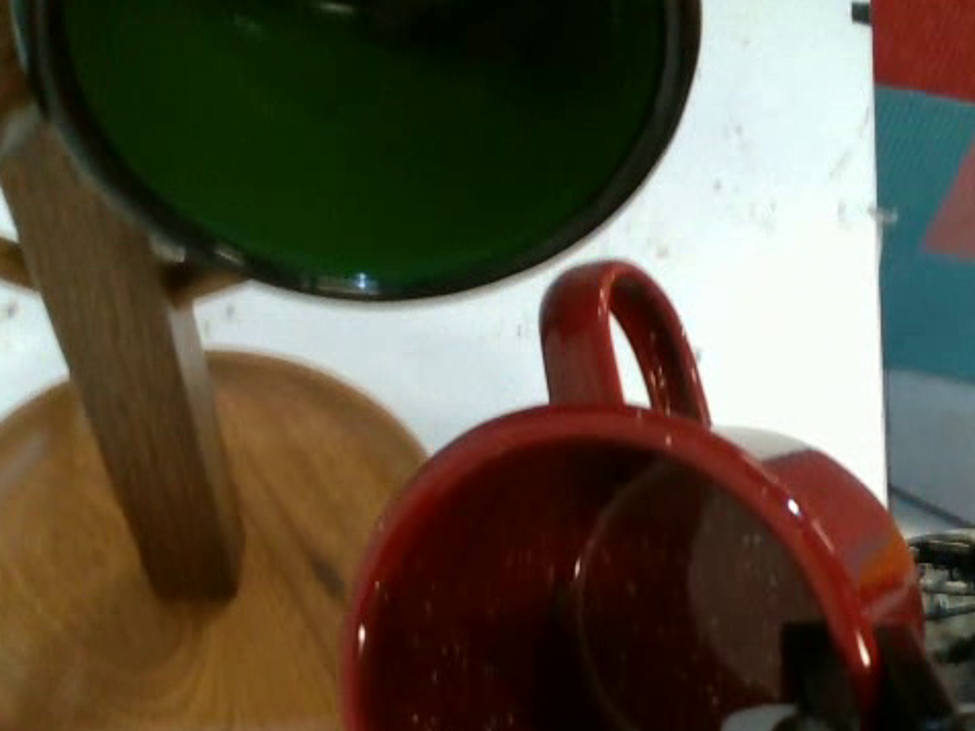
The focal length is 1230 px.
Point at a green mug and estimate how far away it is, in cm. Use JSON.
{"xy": [332, 144], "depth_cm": 20.2}
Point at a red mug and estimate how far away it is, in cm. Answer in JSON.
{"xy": [578, 586], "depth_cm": 24.9}
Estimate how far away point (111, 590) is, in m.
0.351
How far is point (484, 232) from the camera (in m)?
0.195
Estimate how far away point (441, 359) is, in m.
0.429
